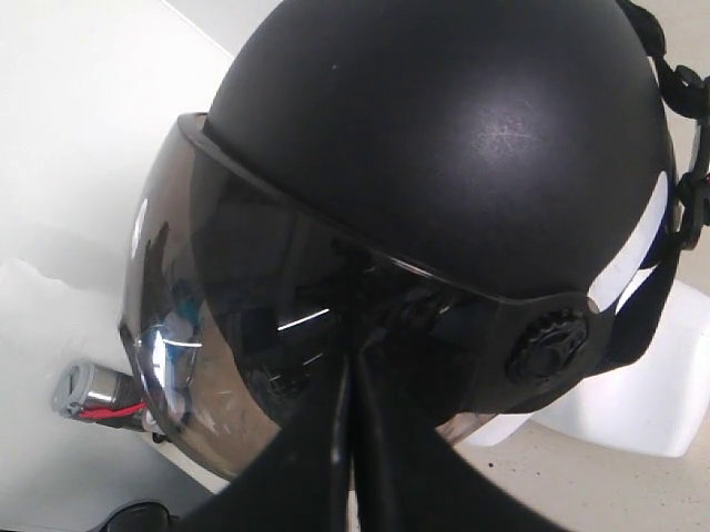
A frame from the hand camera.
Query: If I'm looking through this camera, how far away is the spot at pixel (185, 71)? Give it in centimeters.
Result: Close to 96.3 centimeters.
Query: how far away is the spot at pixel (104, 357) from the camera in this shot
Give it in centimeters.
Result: 111.9 centimeters, roughly.
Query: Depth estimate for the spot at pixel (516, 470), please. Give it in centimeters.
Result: Looks like 50.4 centimeters.
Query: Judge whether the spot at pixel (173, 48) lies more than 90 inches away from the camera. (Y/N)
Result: N
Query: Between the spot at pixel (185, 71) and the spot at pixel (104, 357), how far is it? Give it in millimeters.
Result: Looks like 594 millimeters.
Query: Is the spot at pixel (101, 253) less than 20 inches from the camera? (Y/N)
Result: N
